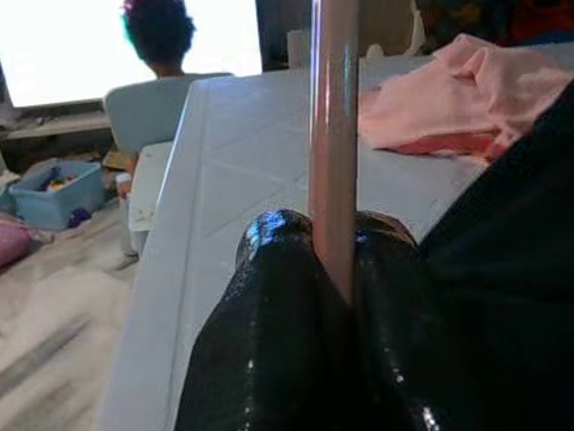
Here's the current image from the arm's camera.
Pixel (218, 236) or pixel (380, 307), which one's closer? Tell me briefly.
Pixel (380, 307) is in front.
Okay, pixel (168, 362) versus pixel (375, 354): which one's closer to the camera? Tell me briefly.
Pretty sure it's pixel (375, 354).
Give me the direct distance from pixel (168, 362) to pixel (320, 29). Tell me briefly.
I get 18 cm.
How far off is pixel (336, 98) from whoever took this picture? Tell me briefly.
Pixel (336, 98) sits about 8 cm away.
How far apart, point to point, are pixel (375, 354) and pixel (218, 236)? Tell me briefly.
It comes to 28 cm.
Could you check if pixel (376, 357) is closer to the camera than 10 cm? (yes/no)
yes
